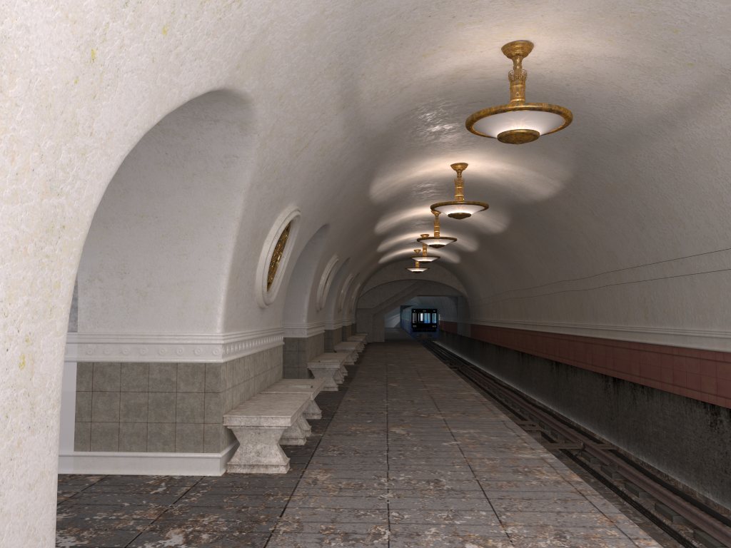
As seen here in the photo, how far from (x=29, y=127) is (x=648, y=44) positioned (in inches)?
207

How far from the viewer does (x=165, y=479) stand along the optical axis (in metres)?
5.36

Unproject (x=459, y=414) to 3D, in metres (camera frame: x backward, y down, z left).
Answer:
(-8.89, 1.98, -1.32)

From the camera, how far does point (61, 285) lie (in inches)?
109

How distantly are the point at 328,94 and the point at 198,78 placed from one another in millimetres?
2192

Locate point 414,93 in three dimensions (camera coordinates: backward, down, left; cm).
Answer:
(-690, -197, -53)

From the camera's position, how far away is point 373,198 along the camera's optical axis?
11628mm

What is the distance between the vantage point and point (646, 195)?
27.7 feet

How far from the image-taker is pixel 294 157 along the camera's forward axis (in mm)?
6056

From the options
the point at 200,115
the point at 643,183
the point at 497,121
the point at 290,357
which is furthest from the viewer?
the point at 290,357

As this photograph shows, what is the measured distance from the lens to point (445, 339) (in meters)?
44.5

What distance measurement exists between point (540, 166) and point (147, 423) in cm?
722

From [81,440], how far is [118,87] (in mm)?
3850

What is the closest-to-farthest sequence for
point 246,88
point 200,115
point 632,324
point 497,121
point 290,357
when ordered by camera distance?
point 246,88
point 200,115
point 497,121
point 632,324
point 290,357

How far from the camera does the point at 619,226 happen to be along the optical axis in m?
9.86

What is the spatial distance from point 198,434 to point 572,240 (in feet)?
29.2

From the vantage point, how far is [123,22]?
8.49ft

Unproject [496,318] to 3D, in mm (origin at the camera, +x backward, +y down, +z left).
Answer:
(-23584, 1662, -4880)

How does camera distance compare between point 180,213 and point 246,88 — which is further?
point 180,213

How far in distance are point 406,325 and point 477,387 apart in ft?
105

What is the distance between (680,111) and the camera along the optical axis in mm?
6424

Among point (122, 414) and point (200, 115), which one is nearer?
point (200, 115)

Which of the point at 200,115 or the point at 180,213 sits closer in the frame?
the point at 200,115
